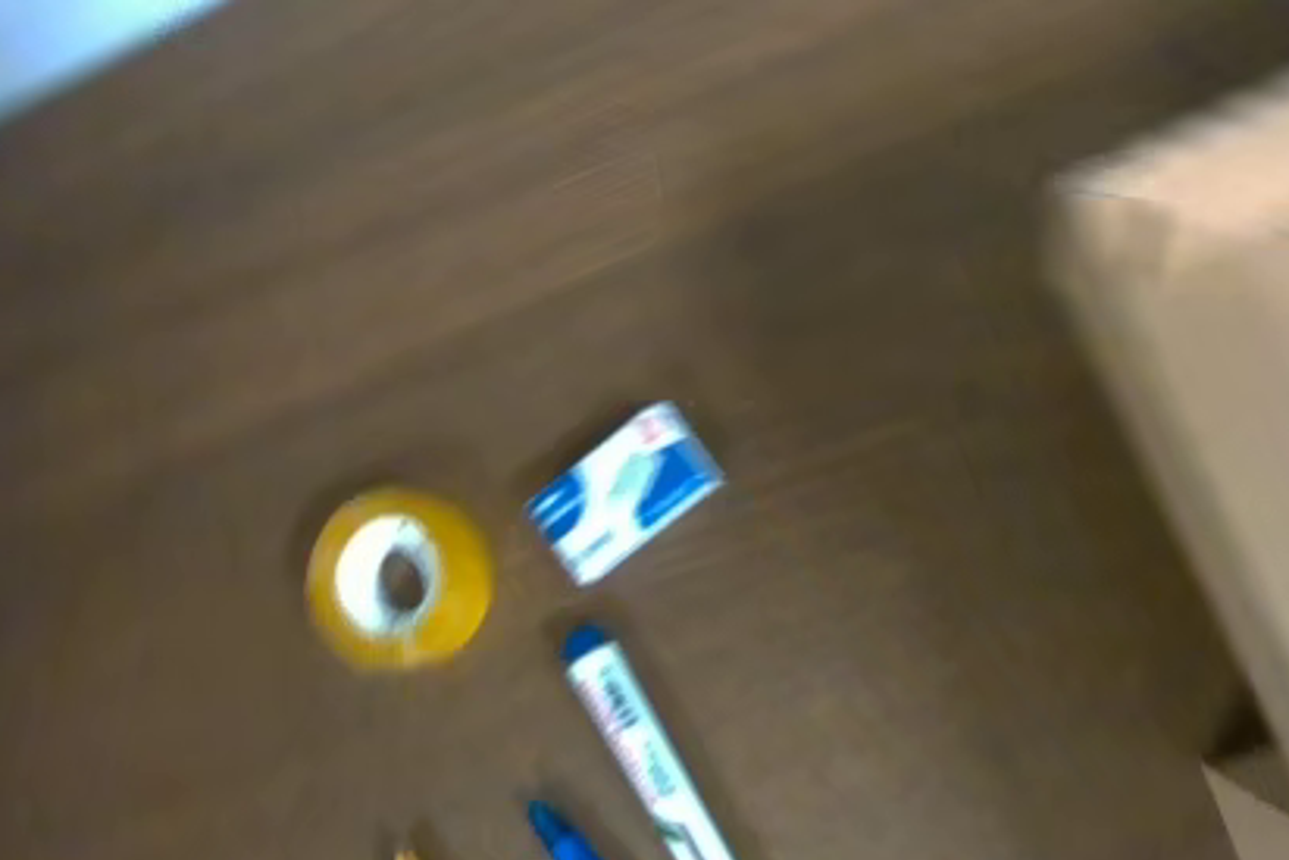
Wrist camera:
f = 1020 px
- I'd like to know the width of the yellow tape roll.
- 0.06 meters
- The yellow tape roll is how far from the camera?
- 0.34 meters
